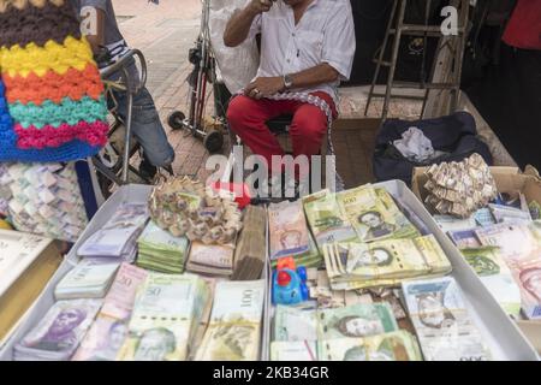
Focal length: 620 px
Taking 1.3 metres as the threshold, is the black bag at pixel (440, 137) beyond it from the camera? Yes
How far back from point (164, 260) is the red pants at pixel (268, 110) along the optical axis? Roughly 0.93 metres farther from the camera.
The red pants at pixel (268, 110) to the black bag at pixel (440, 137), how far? About 0.88 metres.
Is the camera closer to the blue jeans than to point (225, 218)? No
